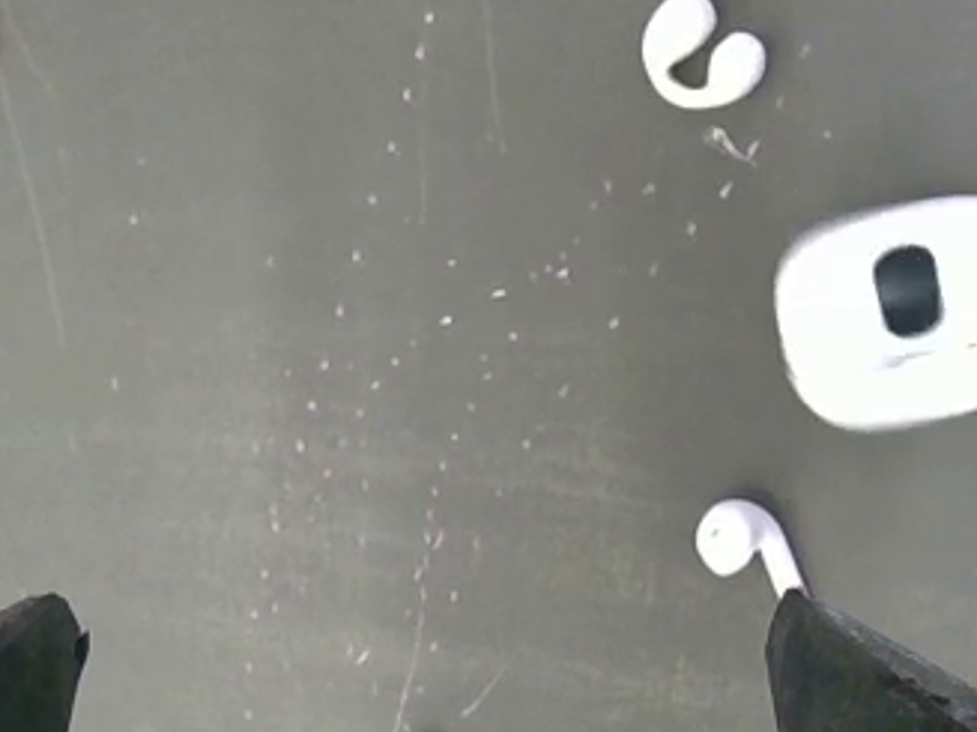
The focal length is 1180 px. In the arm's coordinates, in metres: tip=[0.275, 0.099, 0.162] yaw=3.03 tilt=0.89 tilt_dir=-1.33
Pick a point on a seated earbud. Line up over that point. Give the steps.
Seated earbud: pixel (739, 533)
Where the gripper would land: (665, 511)
Offset right in the picture ≈ 0.020 m
Offset up in the picture ≈ -0.004 m
Picture right, in the arm's axes = (cos(yaw), sin(yaw)) = (cos(3.03), sin(3.03)) = (-0.994, 0.111)
Picture up, in the arm's axes = (-sin(yaw), cos(yaw)) = (-0.111, -0.994)
Move = offset right × picture right + offset up × picture up = 0.020 × (-0.994, 0.111) + (-0.004) × (-0.111, -0.994) = (-0.019, 0.006) m
Goal = tip + move = (0.275, 0.099) + (-0.019, 0.006) = (0.256, 0.105) m
Distance to move = √((-0.019)² + 0.006²) = 0.01992 m
Lined up before moving (within 0.02 m)? 0.01992 < 0.02, so yes
